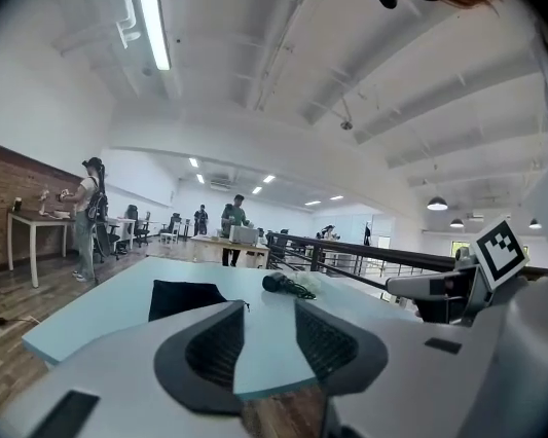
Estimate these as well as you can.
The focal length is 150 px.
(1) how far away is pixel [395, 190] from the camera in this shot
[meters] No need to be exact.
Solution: 4.26 meters.
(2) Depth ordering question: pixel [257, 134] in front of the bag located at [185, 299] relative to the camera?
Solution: No.
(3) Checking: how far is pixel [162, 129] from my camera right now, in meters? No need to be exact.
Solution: 2.22 meters.
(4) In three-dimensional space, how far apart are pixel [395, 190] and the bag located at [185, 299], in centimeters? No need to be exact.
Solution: 580 centimeters.
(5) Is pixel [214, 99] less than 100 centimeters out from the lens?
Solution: No.
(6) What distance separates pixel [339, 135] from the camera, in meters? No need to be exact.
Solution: 3.47 meters.
